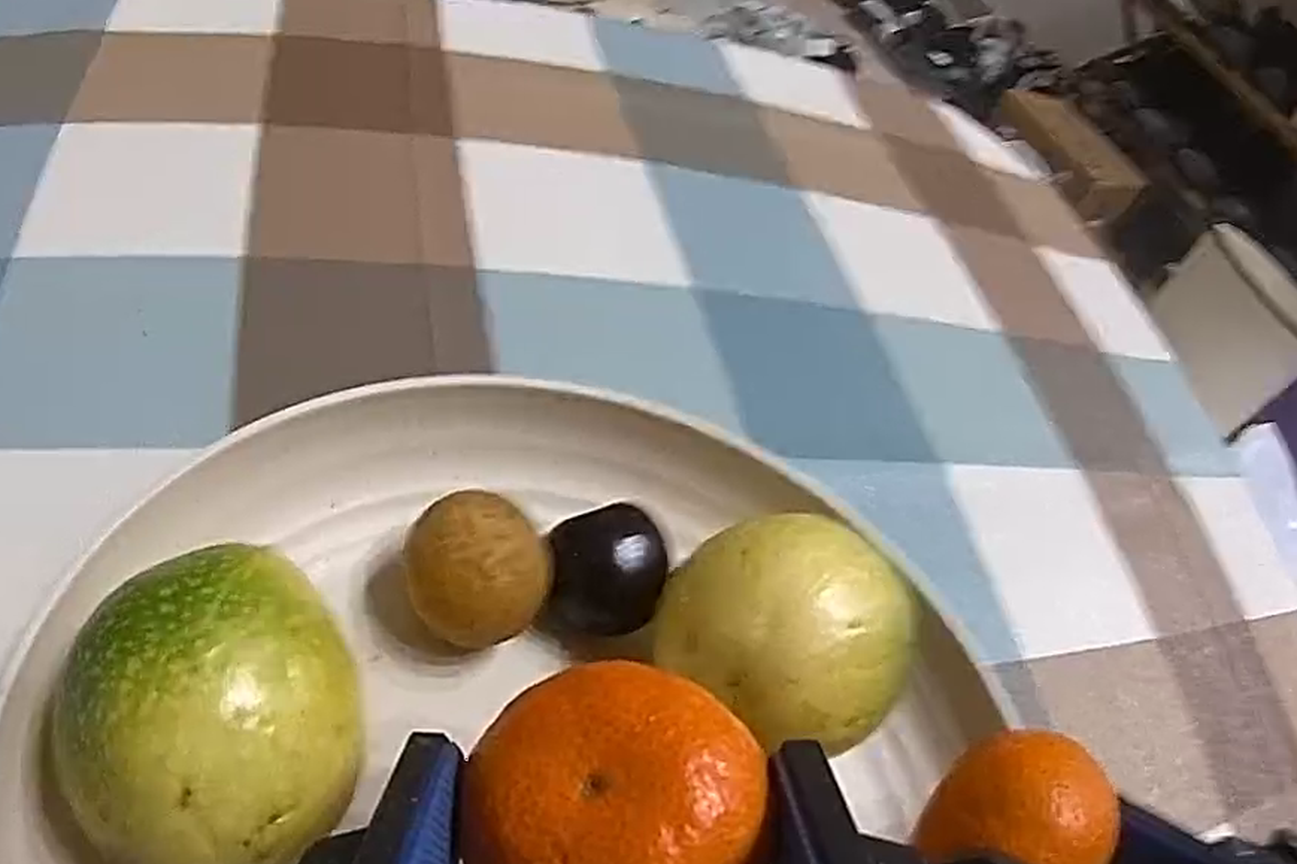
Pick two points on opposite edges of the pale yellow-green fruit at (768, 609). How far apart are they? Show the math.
True size ≈ 4.6 cm
Opposite edges: (692, 551), (894, 705)
Apparent size = √((894 - 692)² + (705 - 551)²) = 254 px
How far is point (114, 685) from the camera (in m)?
0.11
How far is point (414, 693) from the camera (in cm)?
16.8
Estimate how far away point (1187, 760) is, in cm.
23.0
